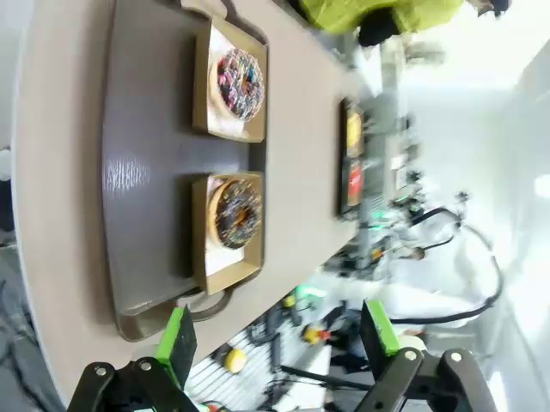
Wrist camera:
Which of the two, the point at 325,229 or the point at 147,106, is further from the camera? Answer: The point at 325,229
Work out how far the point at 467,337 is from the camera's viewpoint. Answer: Roughly 165.0 inches
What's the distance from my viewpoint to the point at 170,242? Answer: Roughly 13.6 inches
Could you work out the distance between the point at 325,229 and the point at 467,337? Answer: Roughly 196.4 inches
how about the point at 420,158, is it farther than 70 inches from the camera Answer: Yep
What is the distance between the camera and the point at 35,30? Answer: Roughly 6.8 inches
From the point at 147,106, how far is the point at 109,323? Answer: Roughly 9.0 inches
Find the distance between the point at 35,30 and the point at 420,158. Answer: Roughly 179.6 inches
